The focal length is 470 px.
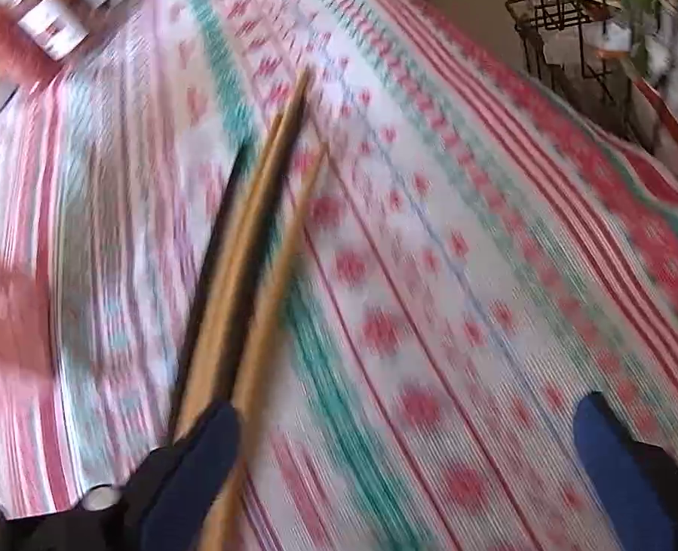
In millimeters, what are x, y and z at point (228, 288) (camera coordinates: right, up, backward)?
(-44, -5, -181)

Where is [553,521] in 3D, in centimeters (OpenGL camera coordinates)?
(5.9, -7.2, -11.0)

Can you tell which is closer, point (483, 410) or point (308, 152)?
point (483, 410)

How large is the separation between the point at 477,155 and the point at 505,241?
3.7 cm

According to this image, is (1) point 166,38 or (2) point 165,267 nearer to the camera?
(2) point 165,267

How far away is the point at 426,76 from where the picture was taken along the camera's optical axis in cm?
18.8

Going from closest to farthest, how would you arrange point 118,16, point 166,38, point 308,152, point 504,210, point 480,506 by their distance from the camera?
point 480,506 < point 504,210 < point 308,152 < point 166,38 < point 118,16

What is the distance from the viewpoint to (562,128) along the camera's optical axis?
0.16 meters

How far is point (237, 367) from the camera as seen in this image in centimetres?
16.8

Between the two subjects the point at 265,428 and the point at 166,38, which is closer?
the point at 265,428

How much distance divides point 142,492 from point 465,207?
13.2 cm

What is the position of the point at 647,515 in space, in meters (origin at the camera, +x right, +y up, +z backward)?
(0.053, -0.043, -0.061)

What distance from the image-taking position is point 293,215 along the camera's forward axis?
7.21 inches

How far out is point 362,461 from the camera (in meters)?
0.14

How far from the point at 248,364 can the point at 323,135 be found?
103 mm

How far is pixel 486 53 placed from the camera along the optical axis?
191 mm

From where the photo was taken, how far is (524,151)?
0.16m

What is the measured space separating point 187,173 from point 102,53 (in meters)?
0.23

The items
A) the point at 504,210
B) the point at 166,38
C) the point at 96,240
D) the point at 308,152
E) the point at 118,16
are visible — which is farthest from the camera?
the point at 118,16

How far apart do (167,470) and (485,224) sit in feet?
0.40

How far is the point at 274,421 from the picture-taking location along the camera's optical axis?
15.4cm

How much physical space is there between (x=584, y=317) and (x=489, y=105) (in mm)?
93

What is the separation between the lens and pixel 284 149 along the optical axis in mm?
204
